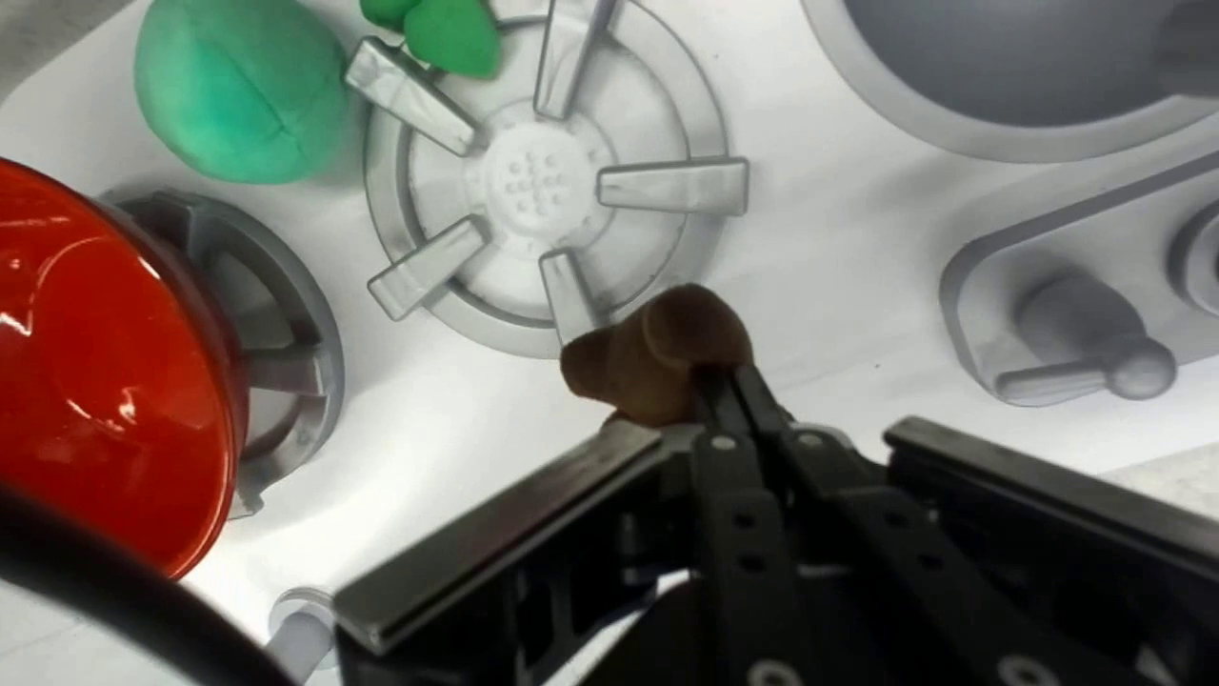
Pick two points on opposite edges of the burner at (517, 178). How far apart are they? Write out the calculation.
Physical span ≈ 13.4 cm
Edges: (369, 195), (728, 156)
Apparent span = √((728 - 369)² + (195 - 156)²) = 361 px
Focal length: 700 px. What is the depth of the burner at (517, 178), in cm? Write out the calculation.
Distance from the camera = focal length × physical span / apparent span = 700 × 13.4 / 361 = 26.0 cm
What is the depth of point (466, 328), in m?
0.27
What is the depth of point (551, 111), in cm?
22.7
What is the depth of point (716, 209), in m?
0.23
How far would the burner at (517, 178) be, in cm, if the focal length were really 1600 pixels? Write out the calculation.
Distance from the camera = focal length × physical span / apparent span = 1600 × 13.4 / 361 = 59.4 cm
